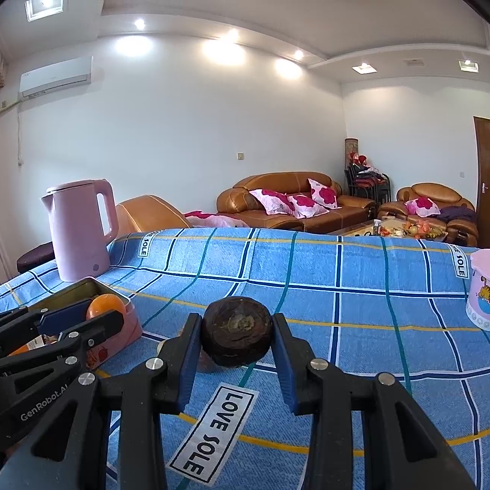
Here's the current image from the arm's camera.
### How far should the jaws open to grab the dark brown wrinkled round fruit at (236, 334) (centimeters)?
3.4 centimeters

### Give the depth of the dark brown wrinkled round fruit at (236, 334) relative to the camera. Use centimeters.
10.4 centimeters

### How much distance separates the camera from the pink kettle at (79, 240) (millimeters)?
415 millimeters

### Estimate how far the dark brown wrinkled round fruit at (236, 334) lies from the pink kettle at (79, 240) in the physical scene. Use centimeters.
46.0 centimeters

